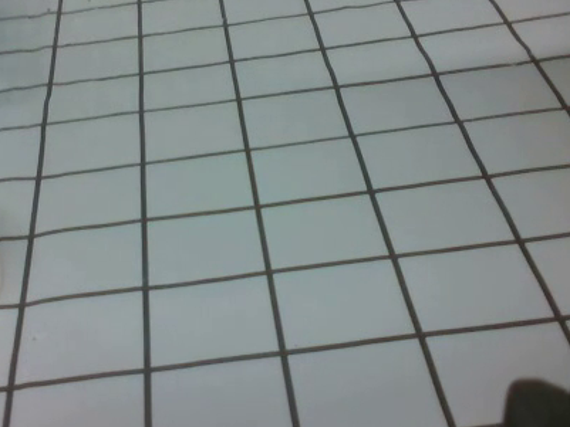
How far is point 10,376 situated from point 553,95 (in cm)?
27.1

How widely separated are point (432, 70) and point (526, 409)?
33.8 centimetres

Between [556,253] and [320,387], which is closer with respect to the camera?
[320,387]

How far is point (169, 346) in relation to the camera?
0.992 feet

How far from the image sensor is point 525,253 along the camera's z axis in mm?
334

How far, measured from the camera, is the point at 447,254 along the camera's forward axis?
0.335m

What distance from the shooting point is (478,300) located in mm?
317

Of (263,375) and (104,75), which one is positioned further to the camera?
(104,75)

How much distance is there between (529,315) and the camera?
1.022 feet

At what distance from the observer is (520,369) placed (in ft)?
0.964

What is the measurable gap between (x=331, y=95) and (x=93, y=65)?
12.8 centimetres

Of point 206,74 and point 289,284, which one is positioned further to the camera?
point 206,74

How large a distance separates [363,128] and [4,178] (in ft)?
0.537

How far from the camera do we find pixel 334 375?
29.3 centimetres

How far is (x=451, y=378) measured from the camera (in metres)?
0.292

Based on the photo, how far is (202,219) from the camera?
35.2cm

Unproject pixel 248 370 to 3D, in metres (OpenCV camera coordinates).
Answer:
(-0.013, 0.054, 0.294)

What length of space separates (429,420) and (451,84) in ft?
0.629

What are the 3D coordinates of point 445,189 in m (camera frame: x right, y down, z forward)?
(0.066, -0.010, 0.363)

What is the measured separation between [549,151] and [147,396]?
0.669ft

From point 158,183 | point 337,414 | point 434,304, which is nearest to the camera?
point 337,414

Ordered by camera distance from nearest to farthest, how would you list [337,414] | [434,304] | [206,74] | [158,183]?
1. [337,414]
2. [434,304]
3. [158,183]
4. [206,74]

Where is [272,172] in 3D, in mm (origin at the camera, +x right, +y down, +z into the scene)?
(-6, -18, 374)
